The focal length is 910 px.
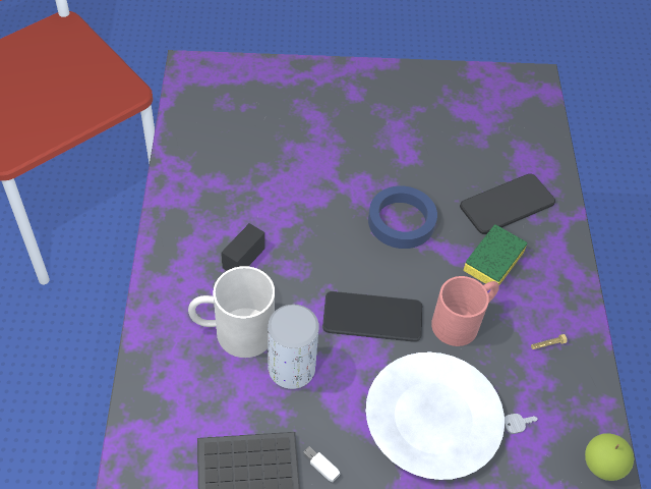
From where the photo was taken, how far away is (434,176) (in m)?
1.491

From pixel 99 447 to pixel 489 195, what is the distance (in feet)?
3.904

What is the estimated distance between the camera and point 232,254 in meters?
1.329

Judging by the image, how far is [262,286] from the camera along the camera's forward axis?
4.130 ft

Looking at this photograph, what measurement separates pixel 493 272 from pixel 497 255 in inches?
1.30

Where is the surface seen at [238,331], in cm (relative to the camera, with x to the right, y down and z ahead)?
(-11.7, 11.7, 121.9)

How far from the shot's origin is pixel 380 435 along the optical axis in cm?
120.4

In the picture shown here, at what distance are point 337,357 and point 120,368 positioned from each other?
12.01 inches

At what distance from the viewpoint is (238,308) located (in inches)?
51.83

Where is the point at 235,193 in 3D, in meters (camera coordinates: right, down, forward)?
(-0.145, -0.083, 1.450)

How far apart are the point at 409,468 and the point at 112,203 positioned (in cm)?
161.9

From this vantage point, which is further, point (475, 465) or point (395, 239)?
point (395, 239)

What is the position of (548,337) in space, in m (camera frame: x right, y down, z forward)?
(0.322, 0.134, 1.323)

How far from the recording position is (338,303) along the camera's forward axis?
4.359 ft

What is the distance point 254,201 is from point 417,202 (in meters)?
0.258

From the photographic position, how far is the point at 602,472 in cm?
116.9

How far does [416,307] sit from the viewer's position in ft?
4.369

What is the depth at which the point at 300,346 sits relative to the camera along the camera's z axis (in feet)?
3.795

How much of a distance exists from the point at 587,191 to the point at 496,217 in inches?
52.98
